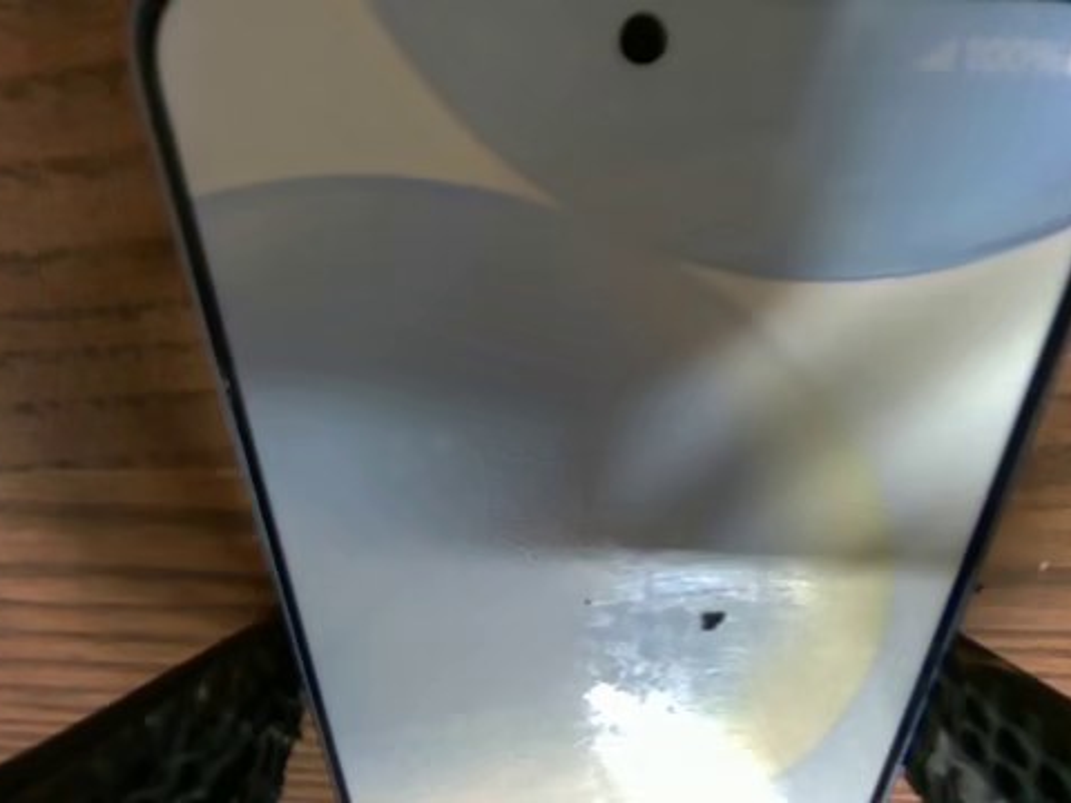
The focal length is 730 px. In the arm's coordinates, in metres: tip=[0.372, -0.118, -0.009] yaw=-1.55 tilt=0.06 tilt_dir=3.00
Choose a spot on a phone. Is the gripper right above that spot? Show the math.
Phone: at (641, 257)
Where the gripper would land: (603, 660)
Offset right in the image ≈ 0.003 m
Offset up in the image ≈ 0.058 m
Image right, in the arm's axes = (cos(yaw), sin(yaw)) = (cos(-1.55), sin(-1.55)) = (0.021, -1.000)
Image up, in the arm's axes = (-sin(yaw), cos(yaw)) = (1.000, 0.021)
Move = offset right · image right + offset up · image up = 0.003 · (0.021, -1.000) + 0.058 · (1.000, 0.021) = (0.058, -0.002) m
New position = tip + move = (0.372, -0.118) + (0.058, -0.002) = (0.430, -0.120) m
Distance to move = √(0.058² + (-0.002)²) = 0.058 m
Lined up (within 0.02 m)? 0.058 ≥ 0.02, so no
